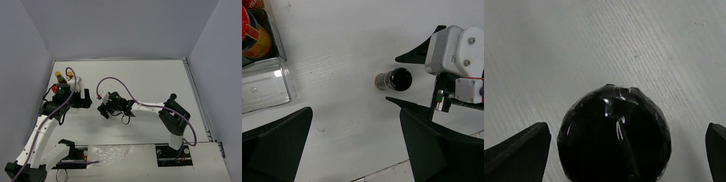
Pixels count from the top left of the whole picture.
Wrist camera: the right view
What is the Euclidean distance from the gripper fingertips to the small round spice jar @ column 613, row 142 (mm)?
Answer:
48
